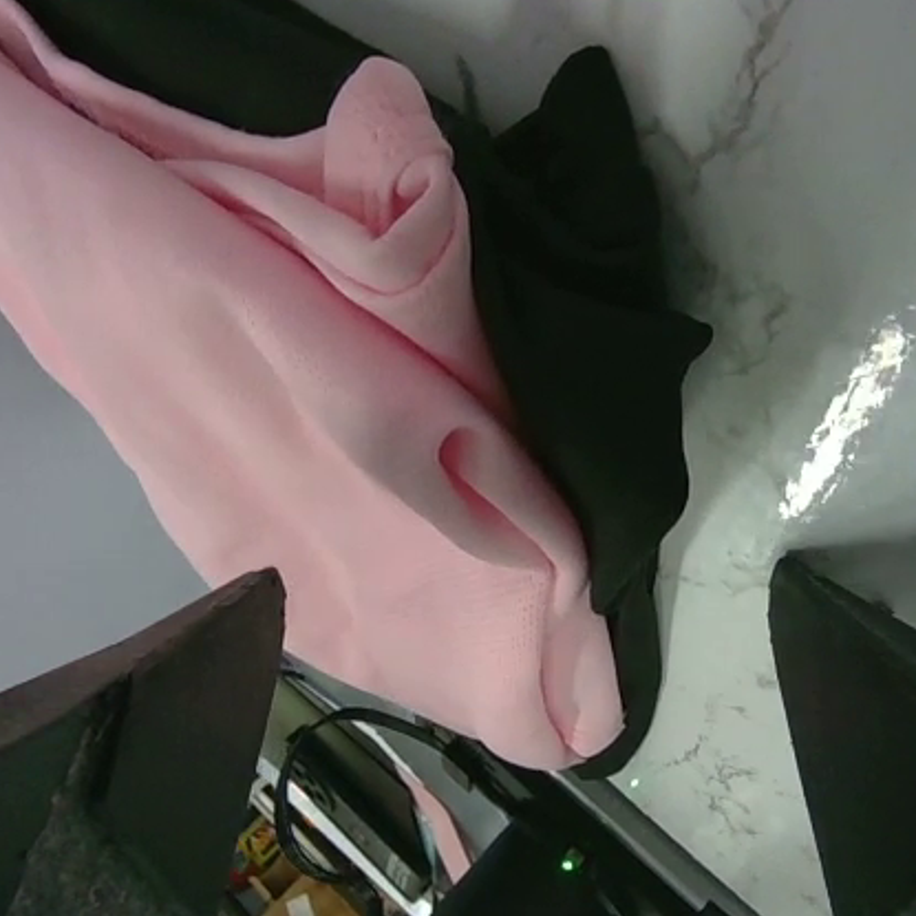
(1) Which way should I jog the tool to line it up with the fabric seen at 248,303, left or right?
Solution: Left
(2) How far away is the black cloth seen at 588,341 from the hand's fingertips? A rough figure will do.
Solution: 5 cm
(3) Along the approach direction, how far is the fabric seen at 248,303 past the fingertips? A rough figure will do.
Solution: 2 cm
